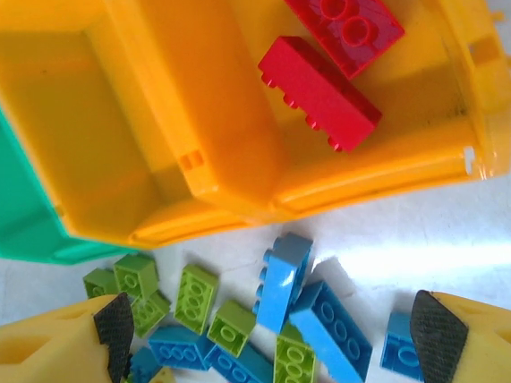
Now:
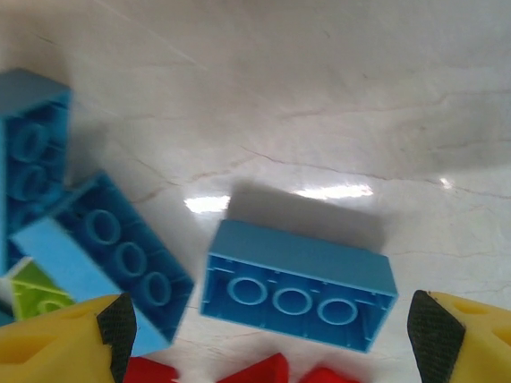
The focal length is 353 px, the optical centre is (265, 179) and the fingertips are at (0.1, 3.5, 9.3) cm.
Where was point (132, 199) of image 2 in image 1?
[338, 295]
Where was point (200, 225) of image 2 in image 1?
[377, 314]
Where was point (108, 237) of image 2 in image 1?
[329, 317]
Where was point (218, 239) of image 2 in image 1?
[391, 325]
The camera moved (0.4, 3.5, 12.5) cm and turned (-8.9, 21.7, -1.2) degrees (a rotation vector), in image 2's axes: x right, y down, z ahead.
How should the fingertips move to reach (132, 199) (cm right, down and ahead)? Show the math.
In image 1: (338, 295)
Lens distortion: small
With the camera's turn undone = (338, 295) rotated by (8.9, -21.7, 1.2) degrees = (200, 236)
Disparity in x = 200 − 132 = 68 px
Pixels from centre = 200 − 265 = -65 px
Depth = (focal length × move right − pixels from centre × move ahead) / disparity = (353 × 0.4 − (-65) × 12.5) / 68 = (141.2 − (-812.5)) / 68 = 953.7 / 68 = 14.0 cm
Right of the camera = (x − centre x) × depth / focal length = (132 − 265) × 14.0 / 353 = -5.3 cm
Down from the camera = (y − centre y) × depth / focal length = (199 − 179) × 14.0 / 353 = 0.8 cm
Offset = (right, down, depth) − fingertips = (-5.3, 0.8, 14.0) − (0.1, 3.5, 9.3) = (-5.4, -2.7, 4.7) cm
Would the fingertips close on that exact spot? no
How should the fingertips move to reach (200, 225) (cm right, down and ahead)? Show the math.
In image 1: (377, 314)
Lens distortion: small
With the camera's turn undone = (377, 314) rotated by (8.9, -21.7, 1.2) degrees = (236, 250)
Disparity in x = 236 − 200 = 36 px
Pixels from centre = 236 − 265 = -29 px
Depth = (focal length × move right − pixels from centre × move ahead) / disparity = (353 × 0.4 − (-29) × 12.5) / 36 = (141.2 − (-362.5)) / 36 = 503.7 / 36 = 14.0 cm
Right of the camera = (x − centre x) × depth / focal length = (200 − 265) × 14.0 / 353 = -2.6 cm
Down from the camera = (y − centre y) × depth / focal length = (225 − 179) × 14.0 / 353 = 1.8 cm
Offset = (right, down, depth) − fingertips = (-2.6, 1.8, 14.0) − (0.1, 3.5, 9.3) = (-2.7, -1.7, 4.7) cm
Would the fingertips close on that exact spot? no
